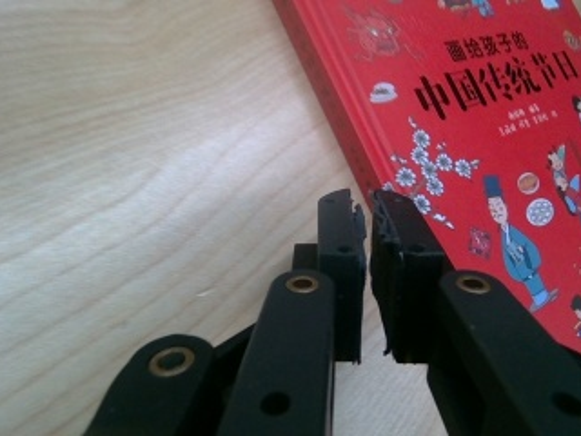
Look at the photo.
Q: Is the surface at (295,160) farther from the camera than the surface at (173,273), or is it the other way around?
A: surface at (295,160)
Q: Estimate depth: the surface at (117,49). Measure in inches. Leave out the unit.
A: 4.7
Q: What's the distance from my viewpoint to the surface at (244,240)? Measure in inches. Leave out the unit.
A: 4.5
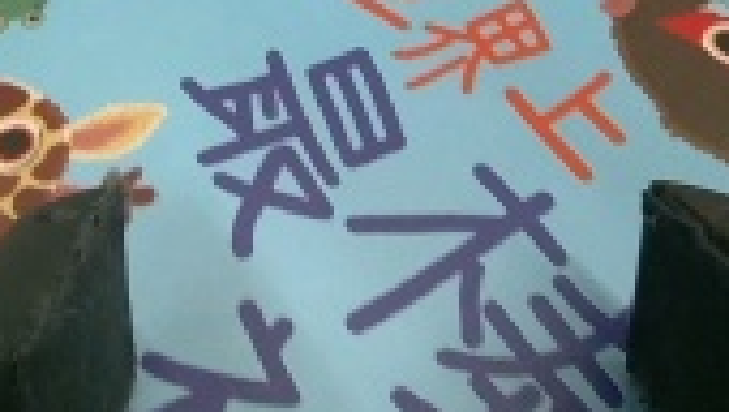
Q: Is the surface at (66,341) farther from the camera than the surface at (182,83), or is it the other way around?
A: surface at (182,83)
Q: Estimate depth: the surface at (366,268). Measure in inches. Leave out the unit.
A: 4.5
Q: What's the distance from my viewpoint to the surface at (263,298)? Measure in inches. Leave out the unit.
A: 4.4
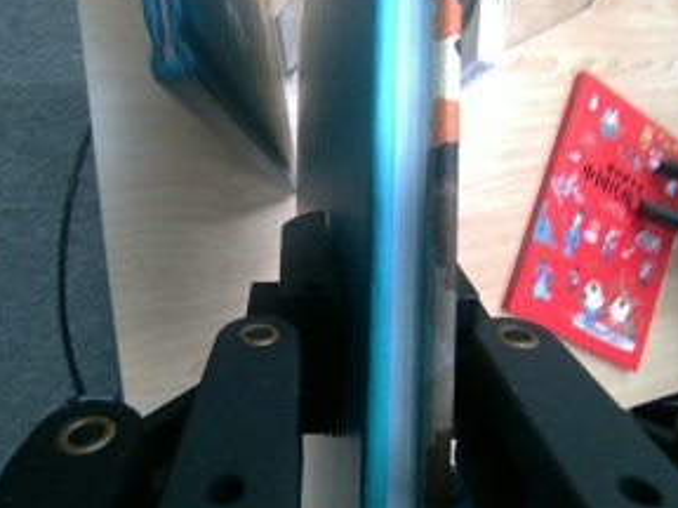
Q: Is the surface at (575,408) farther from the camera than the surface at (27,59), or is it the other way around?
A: surface at (27,59)
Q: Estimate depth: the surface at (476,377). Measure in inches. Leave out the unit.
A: 3.0
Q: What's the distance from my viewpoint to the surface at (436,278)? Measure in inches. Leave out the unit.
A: 2.6
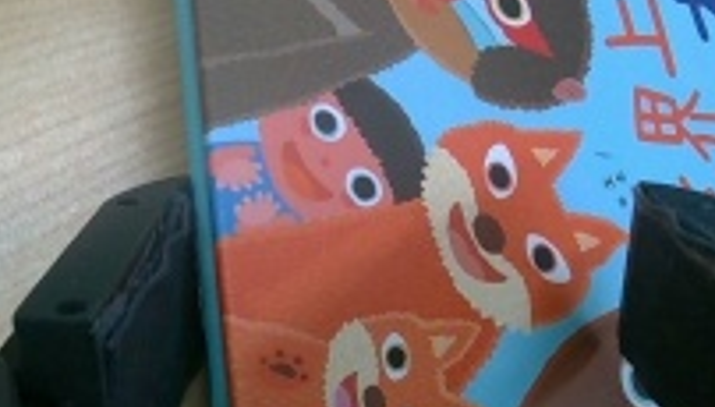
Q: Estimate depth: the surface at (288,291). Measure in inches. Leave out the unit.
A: 3.4
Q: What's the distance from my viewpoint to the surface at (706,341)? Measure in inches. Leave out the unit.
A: 3.2
